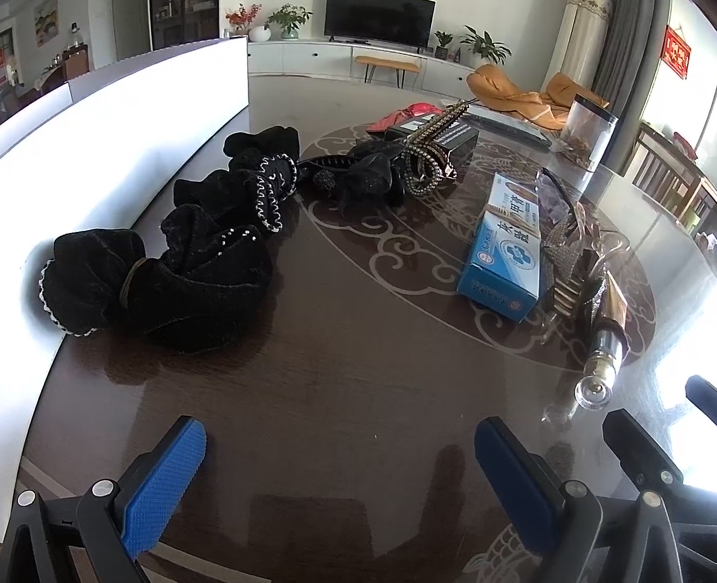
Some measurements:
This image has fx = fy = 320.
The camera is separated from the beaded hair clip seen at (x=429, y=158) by eight inches.
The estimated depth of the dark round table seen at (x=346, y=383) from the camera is five inches.
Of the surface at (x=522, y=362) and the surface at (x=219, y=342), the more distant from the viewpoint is the surface at (x=522, y=362).
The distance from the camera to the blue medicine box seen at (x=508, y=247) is seven inches.
